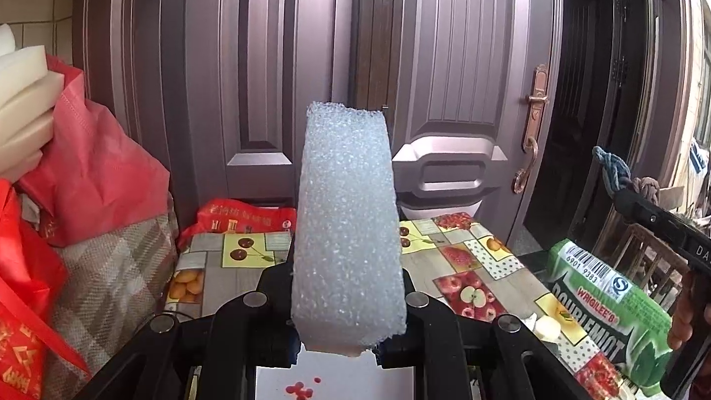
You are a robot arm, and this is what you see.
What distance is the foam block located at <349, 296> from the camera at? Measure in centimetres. 7.2 cm.
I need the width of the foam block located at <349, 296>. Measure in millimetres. 29 mm.
